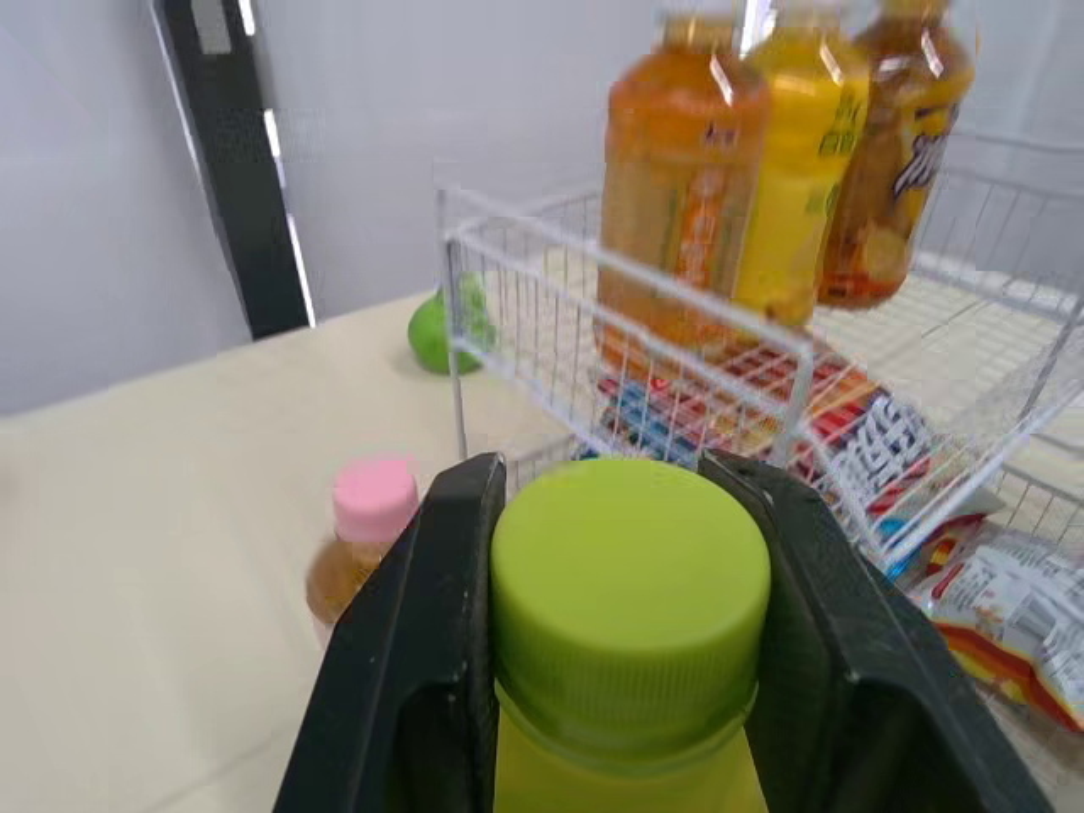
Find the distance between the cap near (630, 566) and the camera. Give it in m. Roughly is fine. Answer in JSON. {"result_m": 0.07}
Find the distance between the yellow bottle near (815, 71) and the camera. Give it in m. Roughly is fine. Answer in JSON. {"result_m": 0.25}
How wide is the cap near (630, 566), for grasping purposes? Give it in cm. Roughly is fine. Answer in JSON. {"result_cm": 3}
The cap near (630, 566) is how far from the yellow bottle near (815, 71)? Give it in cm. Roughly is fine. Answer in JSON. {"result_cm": 25}
